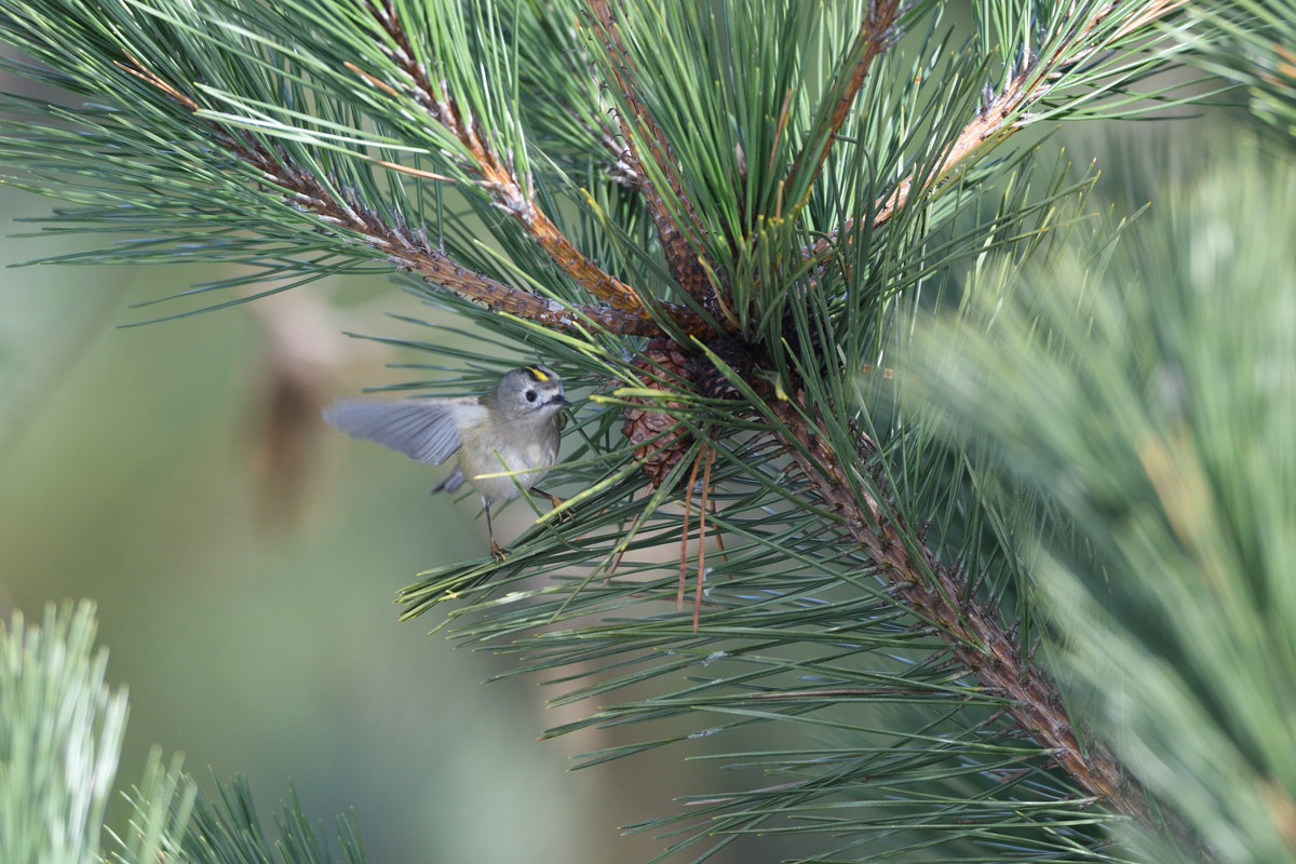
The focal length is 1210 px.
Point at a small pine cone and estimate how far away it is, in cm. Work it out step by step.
Position in the image: (657, 421)
Opposite edges: (655, 486), (662, 337)
Size in pixels = √((662 − 655)² + (486 − 337)²) = 149 px
Physical size ≈ 5.3 cm
Depth = focal length × physical size ÷ size in pixels = 1210 × 5.3 ÷ 149 = 43.0 cm
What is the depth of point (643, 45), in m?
0.375
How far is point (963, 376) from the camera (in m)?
0.276
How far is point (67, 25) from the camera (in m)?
0.397
